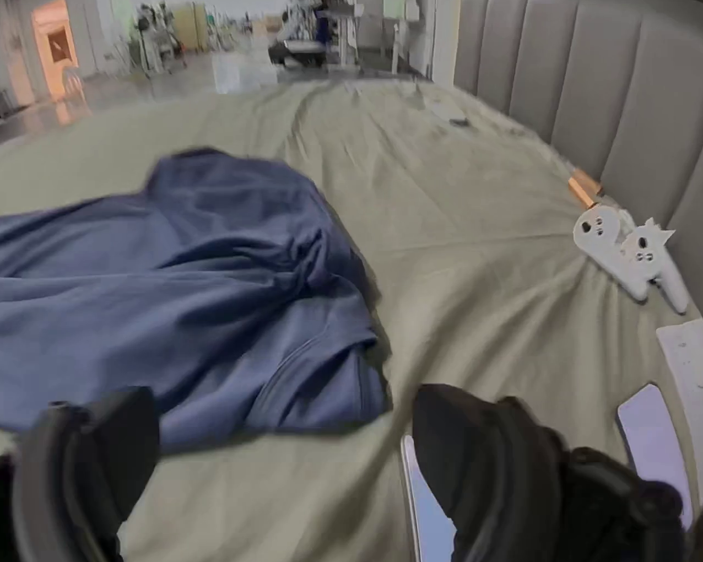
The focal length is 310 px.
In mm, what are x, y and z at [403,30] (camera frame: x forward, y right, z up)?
(3068, 826, 3069)

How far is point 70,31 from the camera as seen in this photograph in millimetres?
3024

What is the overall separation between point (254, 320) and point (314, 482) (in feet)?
0.38

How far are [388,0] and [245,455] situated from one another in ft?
14.81

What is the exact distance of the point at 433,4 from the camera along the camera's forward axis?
7.536 ft

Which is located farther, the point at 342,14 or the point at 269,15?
the point at 269,15

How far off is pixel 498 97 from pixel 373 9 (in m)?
5.20

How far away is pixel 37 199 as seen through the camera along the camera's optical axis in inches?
12.51

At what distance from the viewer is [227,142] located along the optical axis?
45.9cm

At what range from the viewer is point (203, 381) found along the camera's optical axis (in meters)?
0.19

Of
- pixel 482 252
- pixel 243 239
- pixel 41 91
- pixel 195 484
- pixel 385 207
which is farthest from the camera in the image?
pixel 41 91

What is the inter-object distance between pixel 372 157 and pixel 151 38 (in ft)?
21.13

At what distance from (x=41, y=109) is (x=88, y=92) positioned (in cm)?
109.7

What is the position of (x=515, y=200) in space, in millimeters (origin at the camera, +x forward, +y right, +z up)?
(387, 229, 101)

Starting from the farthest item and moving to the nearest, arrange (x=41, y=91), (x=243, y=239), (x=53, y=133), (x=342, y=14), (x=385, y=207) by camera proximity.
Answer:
(x=41, y=91)
(x=342, y=14)
(x=53, y=133)
(x=385, y=207)
(x=243, y=239)

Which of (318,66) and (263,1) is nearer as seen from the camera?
(318,66)

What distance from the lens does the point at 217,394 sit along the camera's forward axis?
179 millimetres

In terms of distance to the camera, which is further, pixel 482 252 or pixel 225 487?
pixel 482 252

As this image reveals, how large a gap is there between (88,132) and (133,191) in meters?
0.48

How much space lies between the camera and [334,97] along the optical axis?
66.9 centimetres

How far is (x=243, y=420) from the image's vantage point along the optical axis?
0.580ft

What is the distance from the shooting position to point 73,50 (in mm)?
3334

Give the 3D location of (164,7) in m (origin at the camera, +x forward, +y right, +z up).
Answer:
(3.976, -3.633, 5.778)
